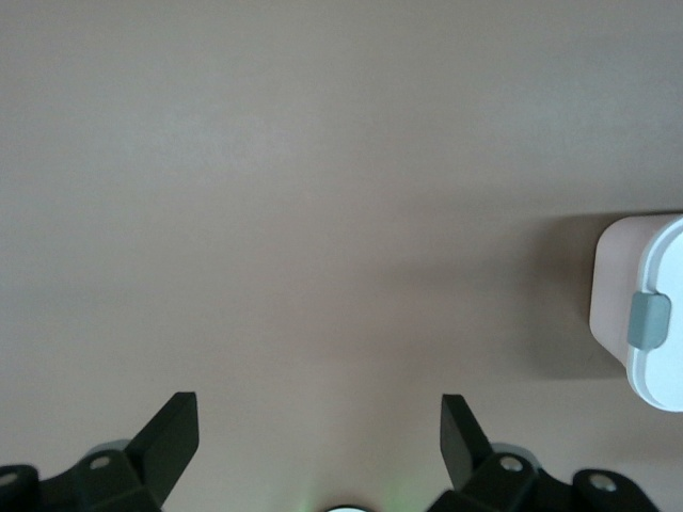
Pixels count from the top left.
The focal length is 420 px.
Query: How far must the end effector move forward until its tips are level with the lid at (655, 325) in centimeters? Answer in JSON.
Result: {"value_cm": 28.2}
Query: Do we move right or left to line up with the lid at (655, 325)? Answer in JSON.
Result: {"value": "right"}
